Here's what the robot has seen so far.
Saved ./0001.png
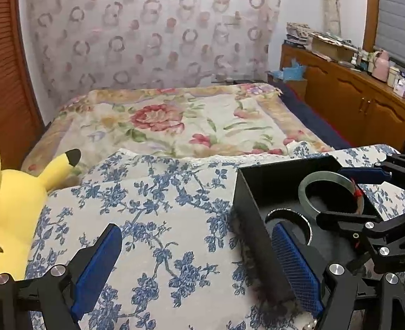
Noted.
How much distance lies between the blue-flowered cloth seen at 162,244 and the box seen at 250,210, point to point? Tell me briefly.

Around 9.5 centimeters.

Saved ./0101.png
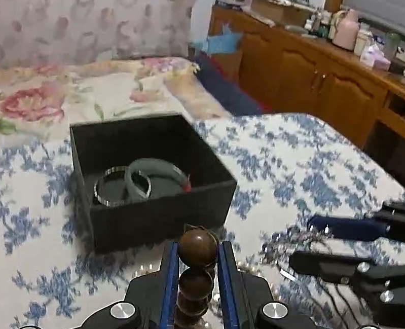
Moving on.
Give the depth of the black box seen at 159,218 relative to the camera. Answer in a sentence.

The depth is 25.1 centimeters.

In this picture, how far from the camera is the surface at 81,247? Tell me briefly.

Roughly 25.1 centimeters from the viewpoint.

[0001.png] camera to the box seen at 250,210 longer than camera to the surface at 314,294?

yes

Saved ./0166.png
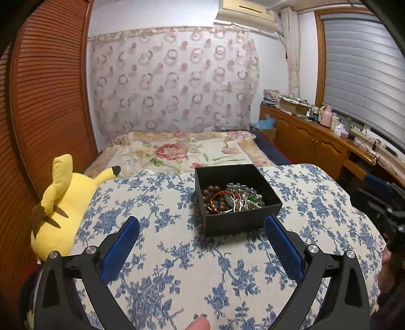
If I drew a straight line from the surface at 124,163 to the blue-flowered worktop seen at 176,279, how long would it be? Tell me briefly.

Around 91.1 centimeters.

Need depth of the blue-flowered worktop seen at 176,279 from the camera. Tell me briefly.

Maybe 17.5 centimeters.

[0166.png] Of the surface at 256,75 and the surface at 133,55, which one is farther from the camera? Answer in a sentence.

The surface at 256,75 is the farther one.

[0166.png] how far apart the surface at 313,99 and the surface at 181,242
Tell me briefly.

About 221.9 centimeters, straight-line.

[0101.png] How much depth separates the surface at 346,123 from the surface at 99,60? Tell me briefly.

Roughly 61.2 centimeters farther from the camera.

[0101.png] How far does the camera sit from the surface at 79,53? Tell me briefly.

193.2 centimeters, roughly.

